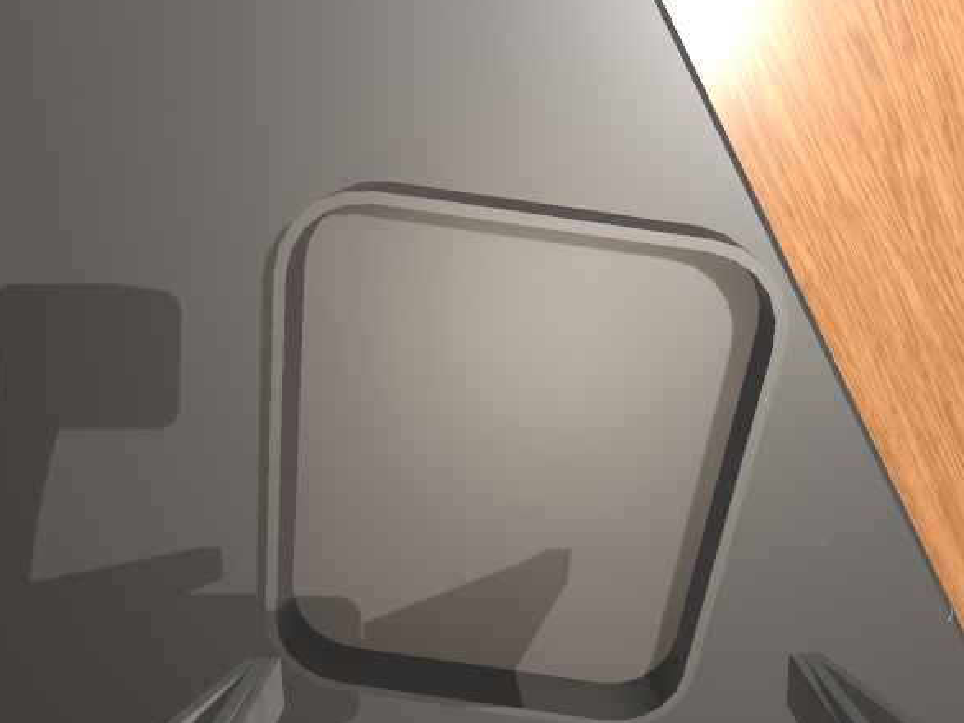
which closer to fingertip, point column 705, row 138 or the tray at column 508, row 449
The tray

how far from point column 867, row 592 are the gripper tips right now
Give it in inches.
Approximately 5.9 inches

